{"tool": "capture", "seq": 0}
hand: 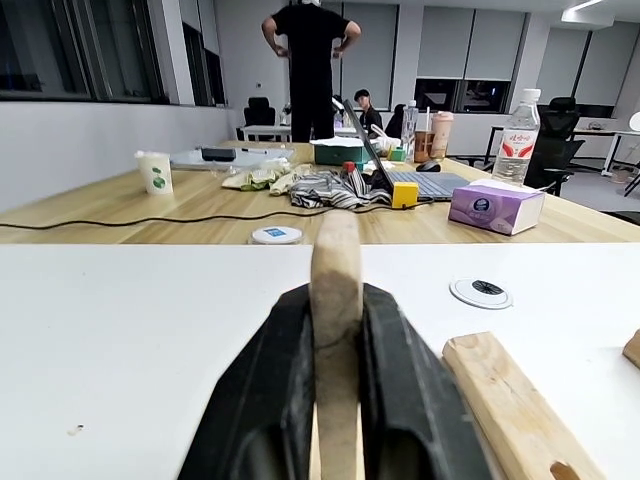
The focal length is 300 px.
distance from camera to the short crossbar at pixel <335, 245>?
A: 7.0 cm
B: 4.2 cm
A
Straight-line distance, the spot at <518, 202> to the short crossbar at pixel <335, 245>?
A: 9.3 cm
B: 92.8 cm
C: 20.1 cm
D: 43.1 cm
D
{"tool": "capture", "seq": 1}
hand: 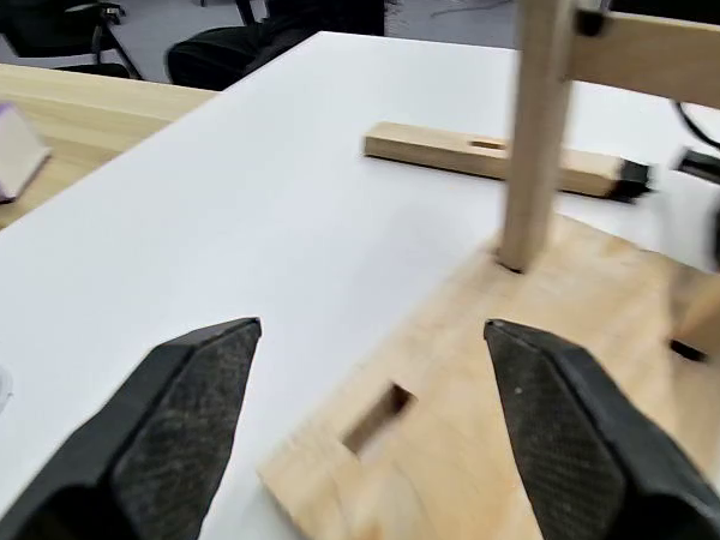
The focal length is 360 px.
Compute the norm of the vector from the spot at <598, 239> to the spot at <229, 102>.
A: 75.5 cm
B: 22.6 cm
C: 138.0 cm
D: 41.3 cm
D
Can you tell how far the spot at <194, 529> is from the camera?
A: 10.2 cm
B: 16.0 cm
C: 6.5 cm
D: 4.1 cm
C
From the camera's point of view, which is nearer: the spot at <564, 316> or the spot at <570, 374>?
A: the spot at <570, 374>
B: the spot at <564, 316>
A
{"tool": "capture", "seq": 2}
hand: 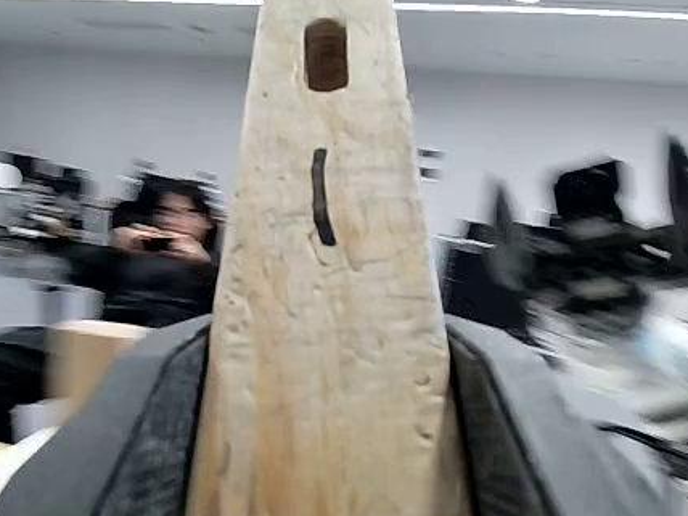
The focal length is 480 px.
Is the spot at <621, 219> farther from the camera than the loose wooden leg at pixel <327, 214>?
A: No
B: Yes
B
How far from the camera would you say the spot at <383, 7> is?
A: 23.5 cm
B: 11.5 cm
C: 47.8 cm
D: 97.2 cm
B
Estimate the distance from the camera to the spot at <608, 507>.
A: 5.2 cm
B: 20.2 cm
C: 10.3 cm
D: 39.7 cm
A
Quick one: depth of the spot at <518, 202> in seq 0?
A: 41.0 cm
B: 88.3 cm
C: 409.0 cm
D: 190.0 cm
A
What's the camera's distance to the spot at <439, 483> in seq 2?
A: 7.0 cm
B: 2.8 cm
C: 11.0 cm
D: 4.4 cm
A
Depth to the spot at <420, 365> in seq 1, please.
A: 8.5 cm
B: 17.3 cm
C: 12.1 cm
B
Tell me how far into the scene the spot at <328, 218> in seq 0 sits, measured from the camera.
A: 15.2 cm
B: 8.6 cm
B
